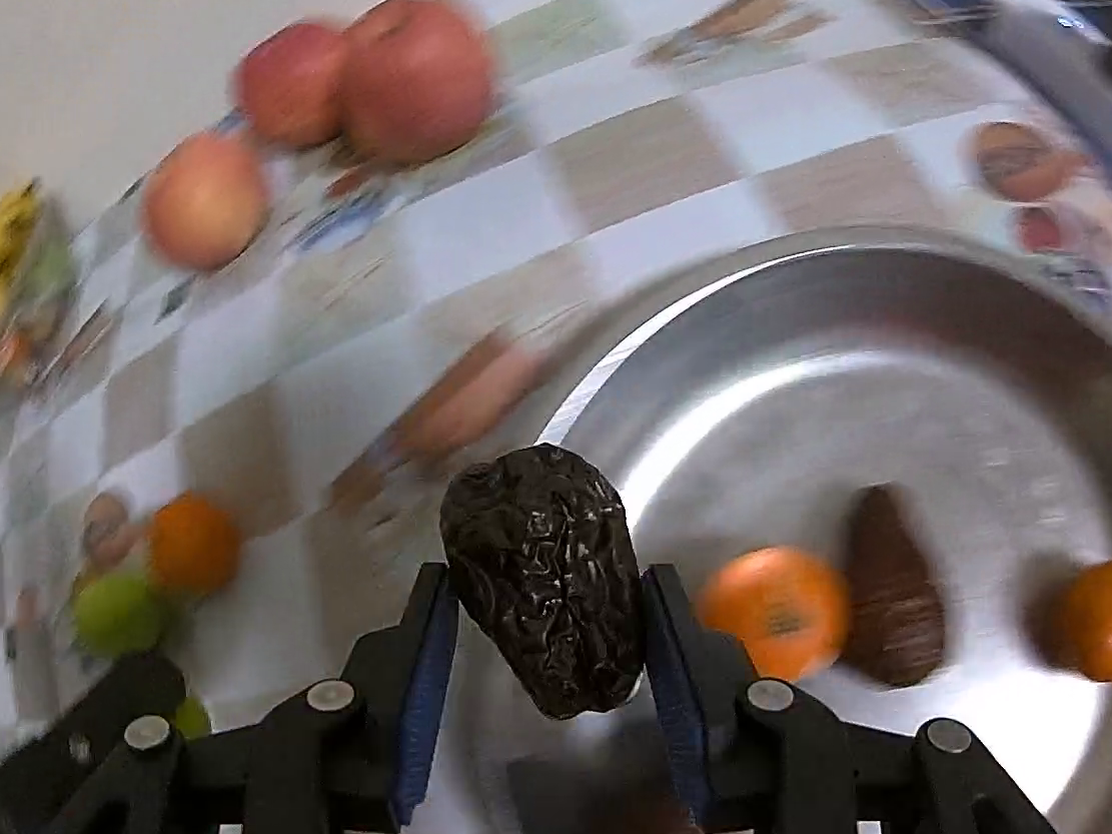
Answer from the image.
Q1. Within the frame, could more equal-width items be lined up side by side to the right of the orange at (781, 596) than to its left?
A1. no

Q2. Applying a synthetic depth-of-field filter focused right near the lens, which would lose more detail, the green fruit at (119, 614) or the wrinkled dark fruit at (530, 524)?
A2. the green fruit

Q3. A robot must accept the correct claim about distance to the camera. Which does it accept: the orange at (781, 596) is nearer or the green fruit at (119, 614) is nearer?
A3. the orange is nearer

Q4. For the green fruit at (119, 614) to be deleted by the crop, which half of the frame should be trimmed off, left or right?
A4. left

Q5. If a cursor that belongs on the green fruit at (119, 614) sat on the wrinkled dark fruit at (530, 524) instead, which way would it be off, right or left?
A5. right

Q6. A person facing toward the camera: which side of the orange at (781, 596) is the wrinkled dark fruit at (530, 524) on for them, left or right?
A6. right

